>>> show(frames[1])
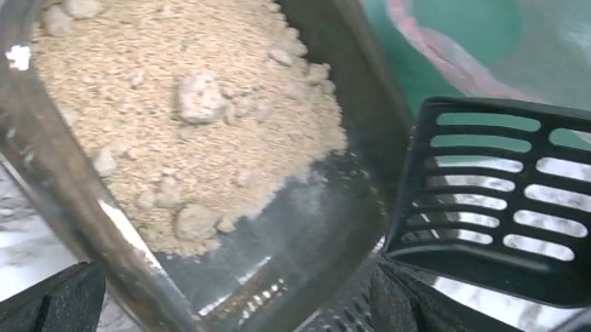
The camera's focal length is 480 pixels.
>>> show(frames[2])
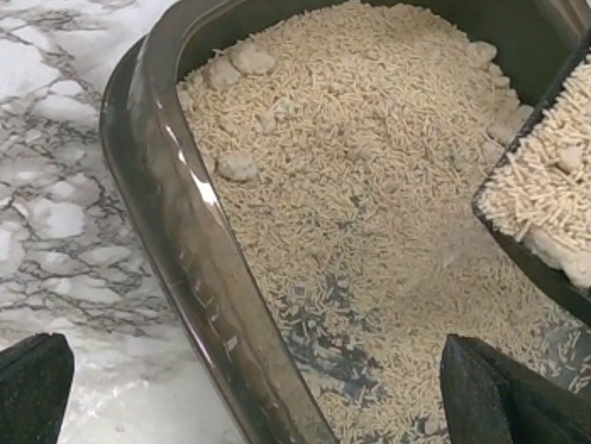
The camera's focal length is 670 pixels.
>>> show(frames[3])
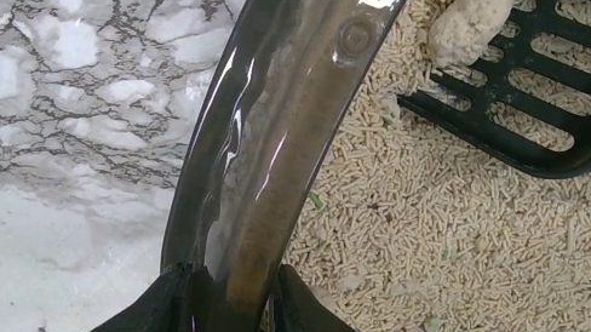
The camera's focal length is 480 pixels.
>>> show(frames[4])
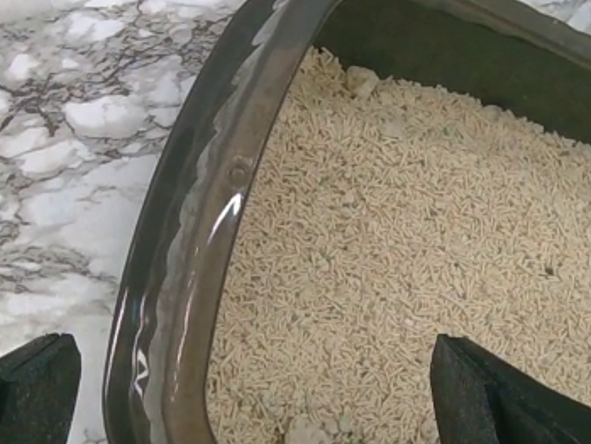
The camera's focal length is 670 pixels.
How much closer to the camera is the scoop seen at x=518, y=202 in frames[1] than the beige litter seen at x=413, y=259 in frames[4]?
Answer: 10.1cm
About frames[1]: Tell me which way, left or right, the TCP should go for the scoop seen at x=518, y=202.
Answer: right
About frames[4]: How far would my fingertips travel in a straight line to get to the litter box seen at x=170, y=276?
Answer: 8.4cm
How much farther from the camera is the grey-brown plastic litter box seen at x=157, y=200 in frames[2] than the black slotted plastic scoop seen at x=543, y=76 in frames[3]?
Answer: 9.6cm
